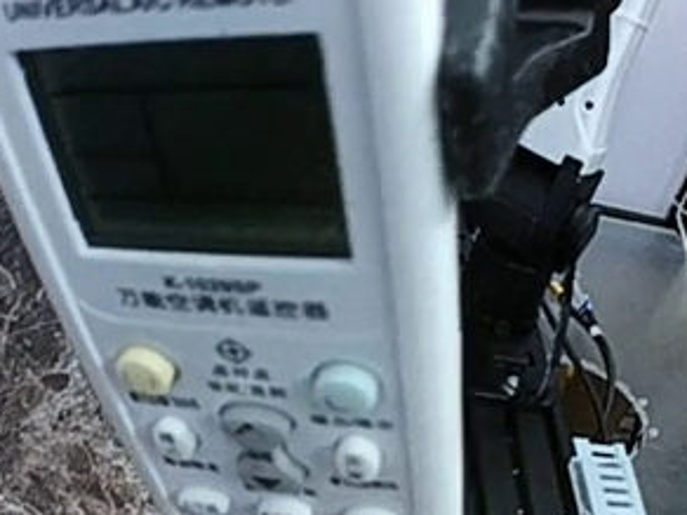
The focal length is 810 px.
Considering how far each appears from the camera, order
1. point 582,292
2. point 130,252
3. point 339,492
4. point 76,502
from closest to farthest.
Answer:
point 130,252, point 339,492, point 76,502, point 582,292

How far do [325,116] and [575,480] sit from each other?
18.27 inches

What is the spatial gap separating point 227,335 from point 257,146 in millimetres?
25

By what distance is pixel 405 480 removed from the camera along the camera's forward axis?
0.330 feet

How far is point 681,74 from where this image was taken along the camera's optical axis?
714 millimetres

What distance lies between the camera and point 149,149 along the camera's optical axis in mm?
75

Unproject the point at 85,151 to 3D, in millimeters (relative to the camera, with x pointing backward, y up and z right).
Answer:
(-76, 10, -25)

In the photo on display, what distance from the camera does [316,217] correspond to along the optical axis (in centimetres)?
7.6

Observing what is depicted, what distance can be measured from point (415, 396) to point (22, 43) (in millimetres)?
56

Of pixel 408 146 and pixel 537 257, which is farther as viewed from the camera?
pixel 537 257

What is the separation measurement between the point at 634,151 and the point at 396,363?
0.741 metres

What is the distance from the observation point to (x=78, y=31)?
6.7 centimetres

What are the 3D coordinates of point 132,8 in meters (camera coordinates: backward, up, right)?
(-0.065, 0.021, -0.018)

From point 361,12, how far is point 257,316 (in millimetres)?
37

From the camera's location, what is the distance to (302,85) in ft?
0.219

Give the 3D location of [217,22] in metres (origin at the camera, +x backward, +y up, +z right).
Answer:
(-0.064, 0.019, -0.010)

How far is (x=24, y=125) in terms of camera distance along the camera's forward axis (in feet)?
0.248

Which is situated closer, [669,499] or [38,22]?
[38,22]

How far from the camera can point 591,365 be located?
572mm

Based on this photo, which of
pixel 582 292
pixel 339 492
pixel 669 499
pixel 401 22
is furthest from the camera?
pixel 582 292

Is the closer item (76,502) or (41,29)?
(41,29)

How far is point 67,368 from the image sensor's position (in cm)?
46.5
